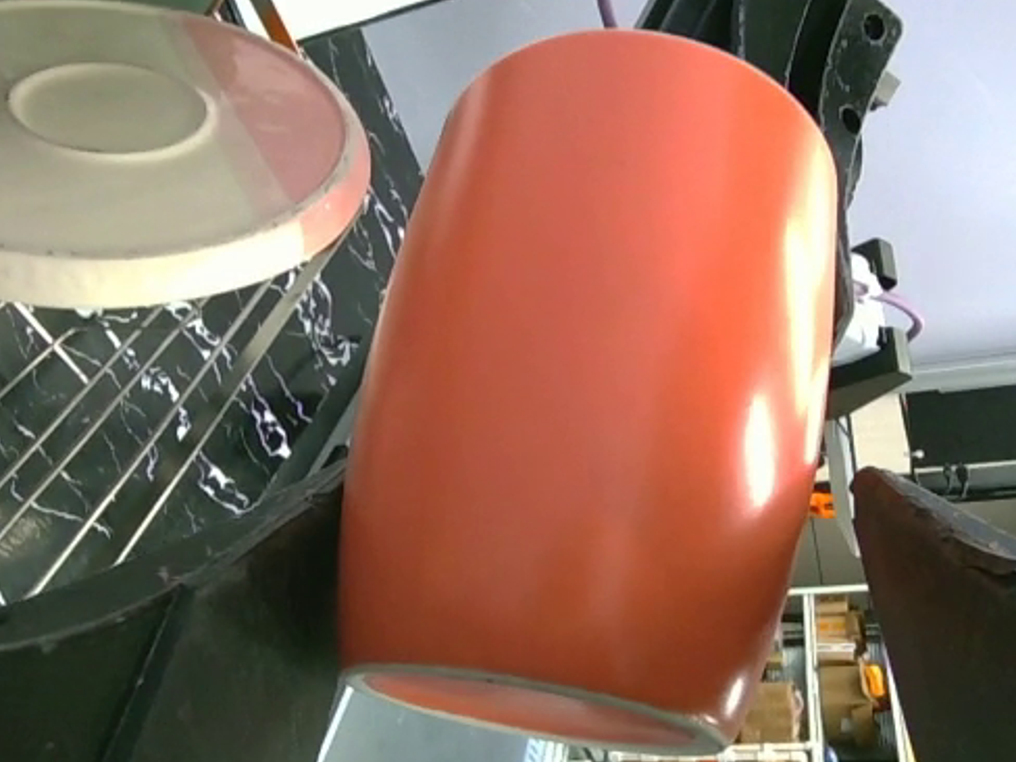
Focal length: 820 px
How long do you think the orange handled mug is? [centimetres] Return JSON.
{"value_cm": 11.2}
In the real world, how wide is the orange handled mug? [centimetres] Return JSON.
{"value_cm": 6.8}
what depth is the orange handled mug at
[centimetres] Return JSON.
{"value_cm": 10.0}
